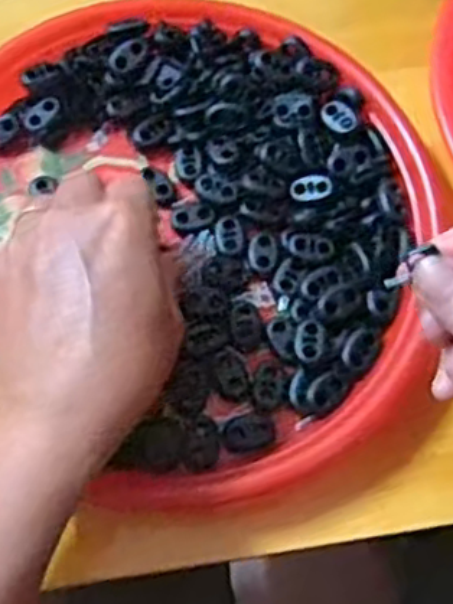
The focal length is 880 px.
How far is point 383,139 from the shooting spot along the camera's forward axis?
1.321ft

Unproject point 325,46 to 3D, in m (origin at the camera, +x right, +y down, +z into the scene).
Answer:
(0.047, -0.122, 0.418)

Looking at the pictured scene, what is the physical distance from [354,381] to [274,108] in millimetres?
132

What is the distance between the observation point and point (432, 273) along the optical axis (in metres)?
0.291

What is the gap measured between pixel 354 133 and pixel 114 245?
14.6 cm

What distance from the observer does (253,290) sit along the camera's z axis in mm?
392

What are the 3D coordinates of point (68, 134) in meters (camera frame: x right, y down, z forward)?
(-0.078, -0.082, 0.422)

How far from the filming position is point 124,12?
0.419 meters

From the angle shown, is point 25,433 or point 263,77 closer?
point 25,433

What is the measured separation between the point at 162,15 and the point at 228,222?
110 millimetres

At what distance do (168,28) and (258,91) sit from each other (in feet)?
0.180

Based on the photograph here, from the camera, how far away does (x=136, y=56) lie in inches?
16.25

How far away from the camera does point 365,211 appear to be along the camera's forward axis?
394mm

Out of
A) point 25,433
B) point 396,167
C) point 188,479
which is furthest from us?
point 396,167

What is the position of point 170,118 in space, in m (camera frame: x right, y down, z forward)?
(-0.027, -0.088, 0.414)

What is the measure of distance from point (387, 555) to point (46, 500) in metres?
0.230

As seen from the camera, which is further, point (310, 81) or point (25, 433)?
point (310, 81)

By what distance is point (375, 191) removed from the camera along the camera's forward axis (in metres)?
0.396

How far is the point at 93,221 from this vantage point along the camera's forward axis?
0.315m

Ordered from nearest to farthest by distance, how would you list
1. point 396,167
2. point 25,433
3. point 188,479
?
point 25,433 < point 188,479 < point 396,167

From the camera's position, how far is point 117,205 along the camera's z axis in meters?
0.317

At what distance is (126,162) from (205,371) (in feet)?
0.361

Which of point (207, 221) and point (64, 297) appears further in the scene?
point (207, 221)
